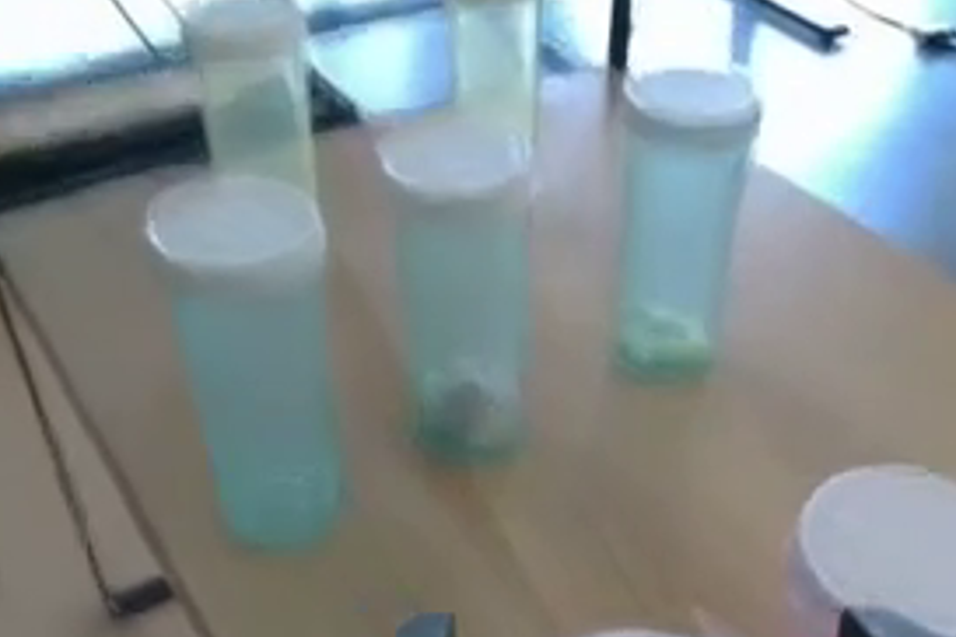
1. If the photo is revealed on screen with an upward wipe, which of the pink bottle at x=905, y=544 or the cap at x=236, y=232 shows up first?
the pink bottle
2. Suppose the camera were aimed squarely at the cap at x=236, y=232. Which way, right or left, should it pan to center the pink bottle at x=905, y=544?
right
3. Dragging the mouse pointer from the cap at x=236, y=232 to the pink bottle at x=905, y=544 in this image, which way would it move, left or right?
right
